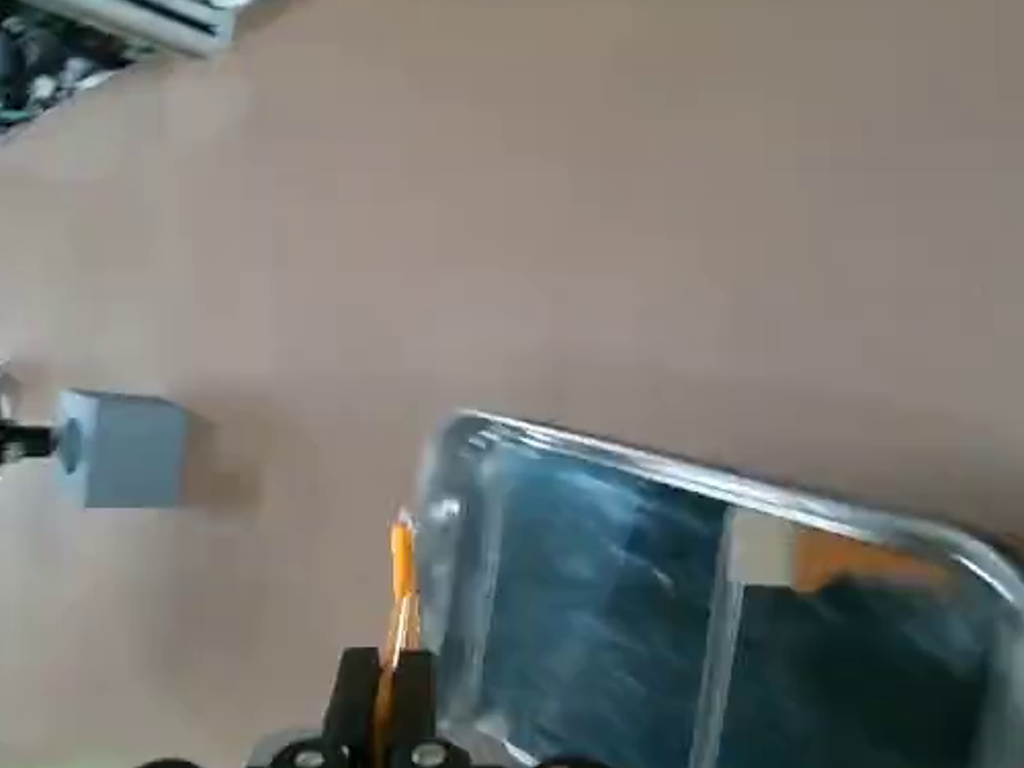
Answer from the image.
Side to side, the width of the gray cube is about 10.8 cm.
